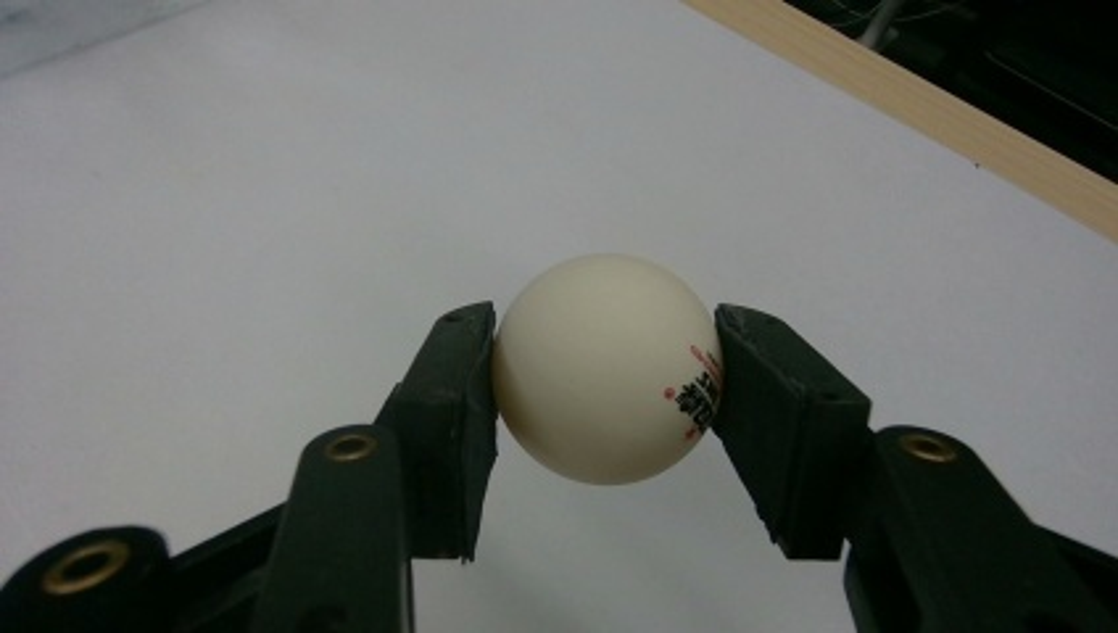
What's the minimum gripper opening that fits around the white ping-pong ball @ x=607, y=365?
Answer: approximately 3.5 centimeters
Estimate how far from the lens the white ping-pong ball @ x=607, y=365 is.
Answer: approximately 8.0 centimeters
